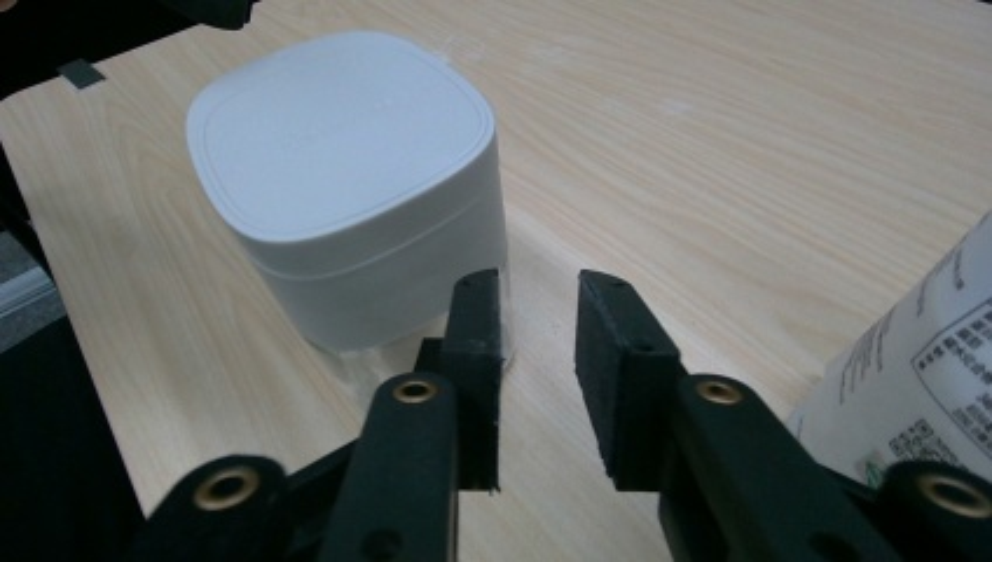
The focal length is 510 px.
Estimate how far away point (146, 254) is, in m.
0.27
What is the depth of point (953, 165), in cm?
27.1
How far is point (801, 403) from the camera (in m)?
0.18
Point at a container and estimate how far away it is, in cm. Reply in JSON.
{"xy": [354, 190], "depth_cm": 11.7}
